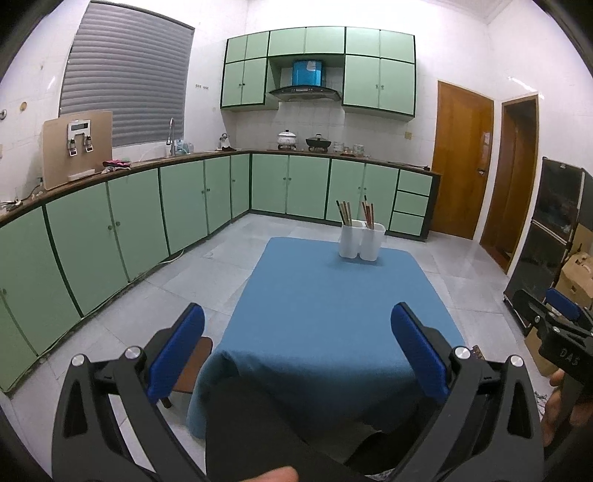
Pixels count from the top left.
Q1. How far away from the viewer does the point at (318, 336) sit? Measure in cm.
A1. approx. 46.4 cm

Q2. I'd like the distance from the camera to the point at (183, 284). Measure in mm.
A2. approx. 1379 mm

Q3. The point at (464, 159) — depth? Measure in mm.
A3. approx. 2223 mm

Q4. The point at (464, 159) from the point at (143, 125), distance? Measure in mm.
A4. approx. 3631 mm

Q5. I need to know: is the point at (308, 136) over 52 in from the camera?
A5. yep

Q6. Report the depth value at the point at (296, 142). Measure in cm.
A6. approx. 280.4 cm

